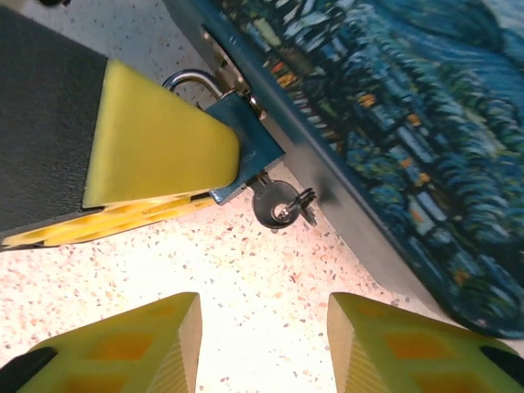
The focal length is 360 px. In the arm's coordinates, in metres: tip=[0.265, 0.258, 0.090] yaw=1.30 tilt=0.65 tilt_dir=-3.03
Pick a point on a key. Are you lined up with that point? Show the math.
Key: pixel (280, 205)
Going straight down, the gripper lands at: (310, 272)
Error right in the image ≈ 0.003 m
Error up in the image ≈ 0.027 m
Image right, in the arm's axes = (cos(yaw), sin(yaw)) = (cos(1.30), sin(1.30)) = (0.267, 0.964)
Image up, in the arm's axes = (-sin(yaw), cos(yaw)) = (-0.964, 0.267)
Move = error right × image right + error up × image up = 0.003 × (0.267, 0.964) + 0.027 × (-0.964, 0.267) = (-0.025, 0.010) m
Goal = tip + move = (0.265, 0.258) + (-0.025, 0.010) = (0.240, 0.268) m
Length of the move = √((-0.025)² + 0.010²) = 0.027 m
Lined up (within 0.02 m)? 0.027 ≥ 0.02, so no
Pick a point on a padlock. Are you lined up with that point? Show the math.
Padlock: pixel (246, 147)
Going straight down, the gripper lands at: (310, 272)
Error right in the image ≈ -0.005 m
Error up in the image ≈ 0.043 m
Image right, in the arm's axes = (cos(yaw), sin(yaw)) = (cos(1.30), sin(1.30)) = (0.267, 0.964)
Image up, in the arm's axes = (-sin(yaw), cos(yaw)) = (-0.964, 0.267)
Move = error right × image right + error up × image up = -0.005 × (0.267, 0.964) + 0.043 × (-0.964, 0.267) = (-0.043, 0.007) m
Goal = tip + move = (0.265, 0.258) + (-0.043, 0.007) = (0.222, 0.265) m
Length of the move = √((-0.043)² + 0.007²) = 0.044 m
Lined up (within 0.02 m)? 0.044 ≥ 0.02, so no
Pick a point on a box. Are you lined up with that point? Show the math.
Box: pixel (422, 91)
Going straight down, the gripper lands at: (310, 272)
Error right in the image ≈ 0.039 m
Error up in the image ≈ 0.049 m
Image right, in the arm's axes = (cos(yaw), sin(yaw)) = (cos(1.30), sin(1.30)) = (0.267, 0.964)
Image up, in the arm's axes = (-sin(yaw), cos(yaw)) = (-0.964, 0.267)
Move = error right × image right + error up × image up = 0.039 × (0.267, 0.964) + 0.049 × (-0.964, 0.267) = (-0.037, 0.051) m
Goal = tip + move = (0.265, 0.258) + (-0.037, 0.051) = (0.228, 0.309) m
Length of the move = √((-0.037)² + 0.051²) = 0.063 m
Lined up (within 0.02 m)? 0.063 ≥ 0.02, so no
